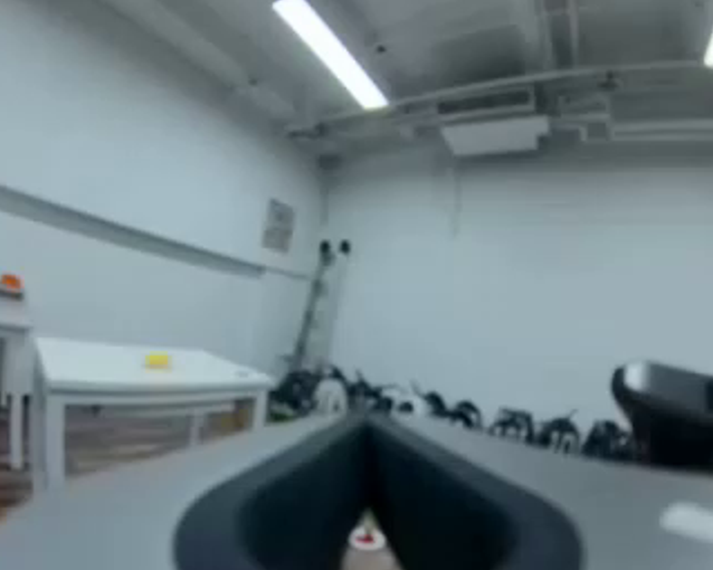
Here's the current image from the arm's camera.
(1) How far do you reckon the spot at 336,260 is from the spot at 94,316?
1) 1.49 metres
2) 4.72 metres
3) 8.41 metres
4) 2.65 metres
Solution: 4
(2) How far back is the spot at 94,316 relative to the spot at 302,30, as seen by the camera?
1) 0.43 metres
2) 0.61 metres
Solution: 1
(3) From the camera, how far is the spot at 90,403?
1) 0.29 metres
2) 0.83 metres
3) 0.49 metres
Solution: 2
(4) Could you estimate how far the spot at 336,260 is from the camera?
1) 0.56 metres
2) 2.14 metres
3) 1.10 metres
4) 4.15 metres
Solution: 4
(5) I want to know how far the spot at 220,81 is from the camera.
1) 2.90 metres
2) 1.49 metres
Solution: 1
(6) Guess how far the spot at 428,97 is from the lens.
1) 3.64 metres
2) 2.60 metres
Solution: 2
